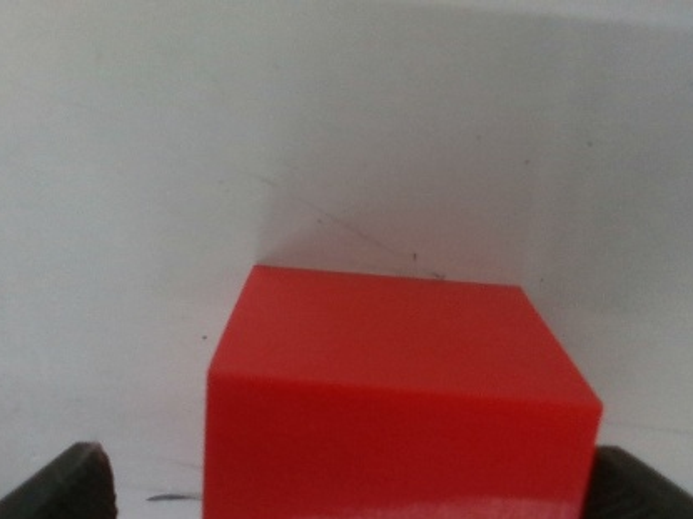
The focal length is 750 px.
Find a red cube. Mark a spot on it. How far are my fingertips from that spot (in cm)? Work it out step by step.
Where the fingertips would meet: pixel (342, 500), depth: about 11.9 cm
Red cube: pixel (398, 416), depth: about 10.2 cm
Ahead = object depth - fingertip depth = 10.2 - 11.9 = -1.7 cm
Right of the fingertips: about 0.7 cm
Down from the fingertips: about -1.6 cm
Total distance = sqrt(ahead^2 + right^2 + down^2) = sqrt((-1.7)^2 + 0.7^2 + (-1.6)^2) = 2.4 cm
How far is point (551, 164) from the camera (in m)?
0.142
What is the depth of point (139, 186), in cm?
14.8
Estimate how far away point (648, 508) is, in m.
0.094
